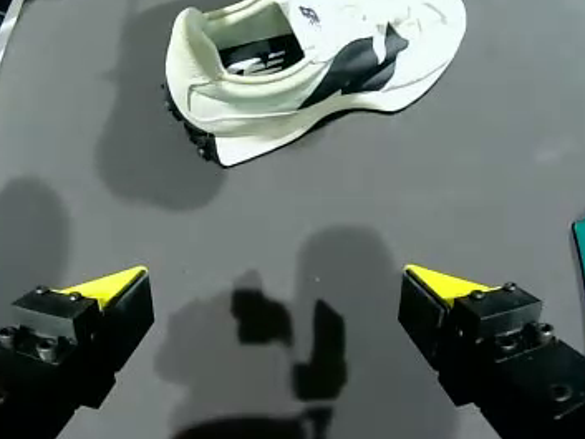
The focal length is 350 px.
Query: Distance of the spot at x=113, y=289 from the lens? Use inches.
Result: ~3.5 inches.
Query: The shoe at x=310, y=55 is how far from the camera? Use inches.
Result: ~8.2 inches.
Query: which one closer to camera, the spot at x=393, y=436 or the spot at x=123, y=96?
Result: The spot at x=393, y=436.
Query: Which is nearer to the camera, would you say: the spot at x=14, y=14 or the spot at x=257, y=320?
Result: The spot at x=257, y=320.
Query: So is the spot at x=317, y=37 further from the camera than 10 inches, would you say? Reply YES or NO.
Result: NO.
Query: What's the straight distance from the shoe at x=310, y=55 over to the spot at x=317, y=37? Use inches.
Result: ~0.6 inches.
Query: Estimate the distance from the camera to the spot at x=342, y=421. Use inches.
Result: ~9.4 inches.
